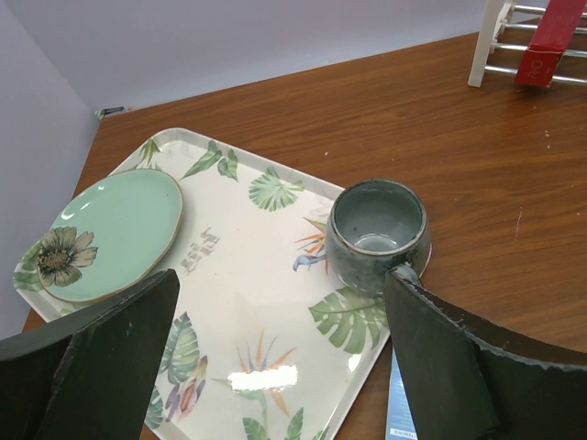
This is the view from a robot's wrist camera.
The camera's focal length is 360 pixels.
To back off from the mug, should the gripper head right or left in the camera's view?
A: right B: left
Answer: B: left
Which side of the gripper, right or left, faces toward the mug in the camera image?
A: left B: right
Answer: B: right
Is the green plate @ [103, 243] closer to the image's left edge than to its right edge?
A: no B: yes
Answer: B: yes
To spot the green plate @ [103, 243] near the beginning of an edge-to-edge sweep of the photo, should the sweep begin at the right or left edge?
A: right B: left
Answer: B: left
